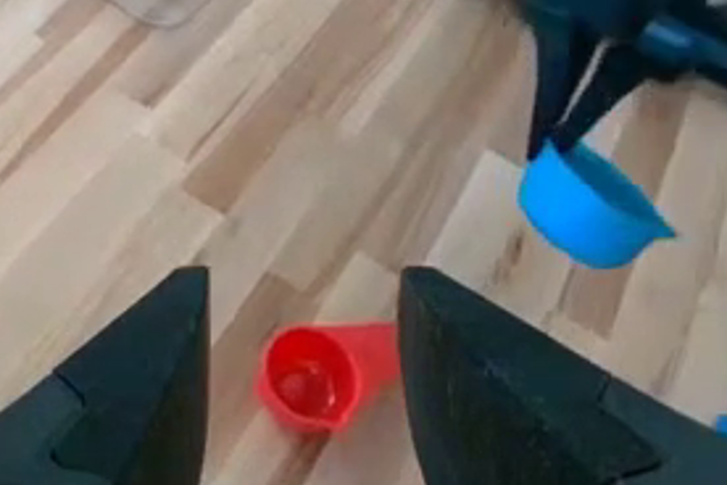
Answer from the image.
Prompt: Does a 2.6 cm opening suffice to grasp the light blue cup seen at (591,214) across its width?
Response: Nope.

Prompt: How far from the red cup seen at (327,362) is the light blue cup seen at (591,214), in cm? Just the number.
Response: 20.7

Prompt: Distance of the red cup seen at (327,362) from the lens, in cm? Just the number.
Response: 51.8

